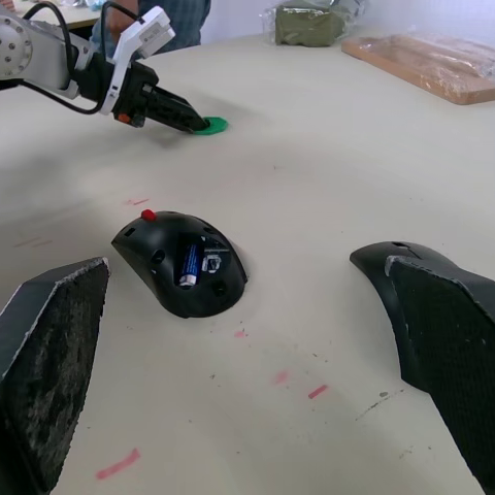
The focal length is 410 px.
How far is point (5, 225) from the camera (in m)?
0.35
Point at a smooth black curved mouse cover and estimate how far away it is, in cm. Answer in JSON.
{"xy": [153, 244], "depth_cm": 26.5}
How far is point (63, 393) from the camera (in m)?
0.07
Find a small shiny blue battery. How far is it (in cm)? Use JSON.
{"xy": [192, 257], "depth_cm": 25.6}
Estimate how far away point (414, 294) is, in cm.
9.1
